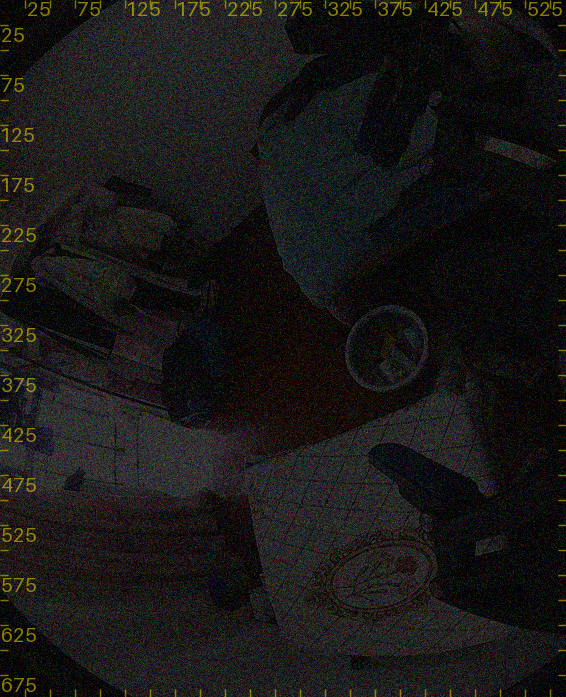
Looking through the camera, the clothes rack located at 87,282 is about 0.988 metres away.
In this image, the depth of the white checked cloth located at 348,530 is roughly 0.437 metres.
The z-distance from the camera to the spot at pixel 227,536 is 1.188 metres.
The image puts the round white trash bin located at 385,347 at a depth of 0.849 metres.
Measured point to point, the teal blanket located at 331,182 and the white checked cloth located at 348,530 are 0.838 metres apart.
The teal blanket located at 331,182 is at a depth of 0.630 metres.
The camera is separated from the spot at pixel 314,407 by 1.124 metres.
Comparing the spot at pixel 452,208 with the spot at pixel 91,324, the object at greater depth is the spot at pixel 91,324.
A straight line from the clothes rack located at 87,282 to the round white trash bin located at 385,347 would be 1.353 metres long.
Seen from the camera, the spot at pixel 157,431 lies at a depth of 2.078 metres.
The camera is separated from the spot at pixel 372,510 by 0.427 metres.
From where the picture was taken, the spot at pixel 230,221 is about 2.044 metres away.
